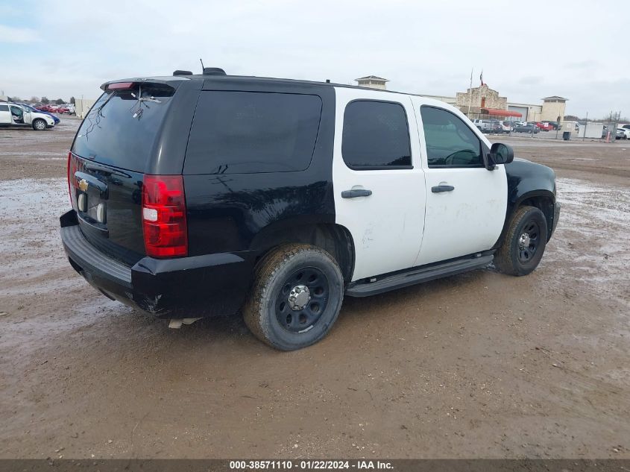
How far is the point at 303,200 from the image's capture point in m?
3.55

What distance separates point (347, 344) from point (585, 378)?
1705 millimetres

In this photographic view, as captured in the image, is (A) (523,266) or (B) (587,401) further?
(A) (523,266)

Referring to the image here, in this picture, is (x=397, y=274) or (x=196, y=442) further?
(x=397, y=274)

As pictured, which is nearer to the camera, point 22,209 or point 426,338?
point 426,338

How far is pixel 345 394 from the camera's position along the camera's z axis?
3.26m

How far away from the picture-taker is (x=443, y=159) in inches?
178

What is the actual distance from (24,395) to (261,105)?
2.41 meters

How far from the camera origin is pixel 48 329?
4.09m

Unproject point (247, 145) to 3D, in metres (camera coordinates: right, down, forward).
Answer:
(-0.45, -0.60, 3.35)

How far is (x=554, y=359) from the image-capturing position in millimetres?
3797

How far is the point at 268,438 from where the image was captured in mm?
2828

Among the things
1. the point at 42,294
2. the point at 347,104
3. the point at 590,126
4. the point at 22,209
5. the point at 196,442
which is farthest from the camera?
the point at 590,126

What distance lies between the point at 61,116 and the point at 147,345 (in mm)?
62902

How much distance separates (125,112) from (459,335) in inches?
121

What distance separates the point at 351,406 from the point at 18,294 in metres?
3.47

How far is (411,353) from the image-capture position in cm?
381

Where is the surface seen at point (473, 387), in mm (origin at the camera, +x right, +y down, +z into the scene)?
(1059, 1014, 3387)

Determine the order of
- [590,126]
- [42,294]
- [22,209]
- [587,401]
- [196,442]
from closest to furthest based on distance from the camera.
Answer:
[196,442] → [587,401] → [42,294] → [22,209] → [590,126]

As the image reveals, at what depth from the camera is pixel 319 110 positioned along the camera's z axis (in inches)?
147

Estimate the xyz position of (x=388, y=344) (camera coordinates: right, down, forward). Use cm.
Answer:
(57, 85, 396)

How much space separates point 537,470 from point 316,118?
2617 millimetres

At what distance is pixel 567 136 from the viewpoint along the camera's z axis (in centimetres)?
4488
